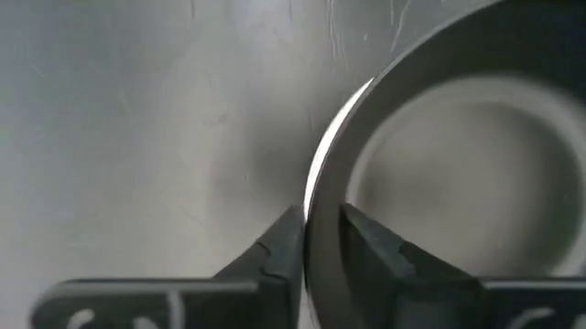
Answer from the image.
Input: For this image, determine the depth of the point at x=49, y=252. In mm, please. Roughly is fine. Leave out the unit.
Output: 202
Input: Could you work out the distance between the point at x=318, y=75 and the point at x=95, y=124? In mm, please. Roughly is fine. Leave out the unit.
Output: 151
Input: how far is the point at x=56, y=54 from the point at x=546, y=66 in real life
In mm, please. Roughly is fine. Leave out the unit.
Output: 267
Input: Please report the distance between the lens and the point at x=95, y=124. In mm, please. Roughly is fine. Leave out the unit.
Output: 195
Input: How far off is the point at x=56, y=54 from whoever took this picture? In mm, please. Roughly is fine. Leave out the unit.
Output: 189
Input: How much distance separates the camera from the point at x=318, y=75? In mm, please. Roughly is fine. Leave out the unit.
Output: 197
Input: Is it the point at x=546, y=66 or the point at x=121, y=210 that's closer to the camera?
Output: point at x=546, y=66
